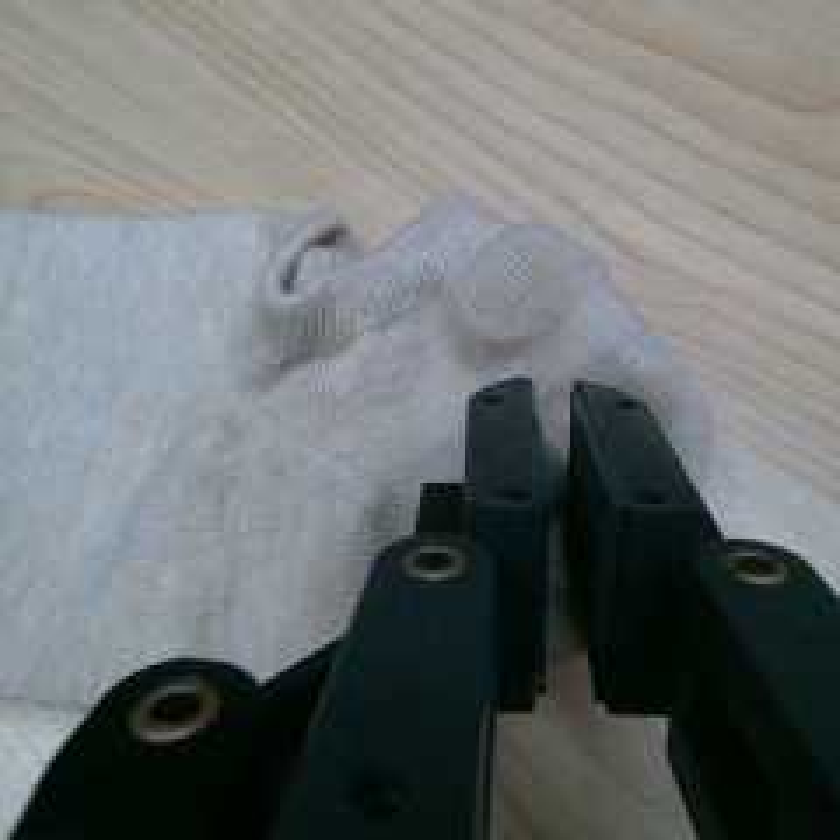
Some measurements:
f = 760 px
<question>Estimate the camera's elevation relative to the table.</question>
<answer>The camera is at 0.108 m.</answer>
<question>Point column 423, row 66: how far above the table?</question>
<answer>Its height is 0.000 m.</answer>
